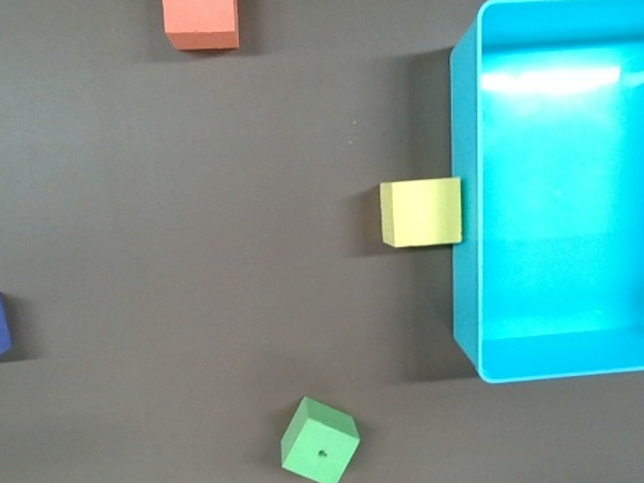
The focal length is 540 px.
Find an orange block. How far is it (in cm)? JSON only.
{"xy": [199, 9], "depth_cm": 44.4}
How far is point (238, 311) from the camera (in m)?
0.57
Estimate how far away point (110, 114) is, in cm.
51.5
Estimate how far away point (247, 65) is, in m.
0.51
